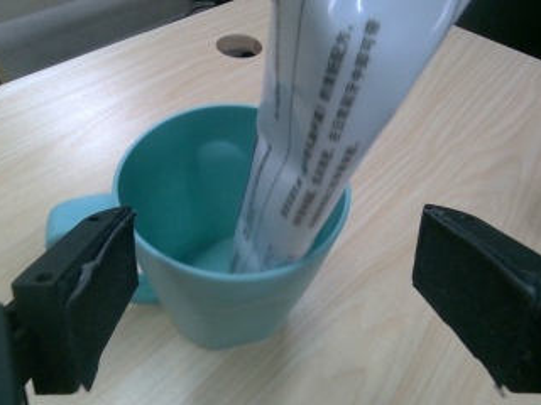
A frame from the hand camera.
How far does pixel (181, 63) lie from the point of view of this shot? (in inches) About 14 inches.
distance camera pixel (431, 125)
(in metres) About 0.34 metres.
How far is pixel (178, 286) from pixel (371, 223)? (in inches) About 7 inches.
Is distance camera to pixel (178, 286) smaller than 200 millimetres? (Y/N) Y.
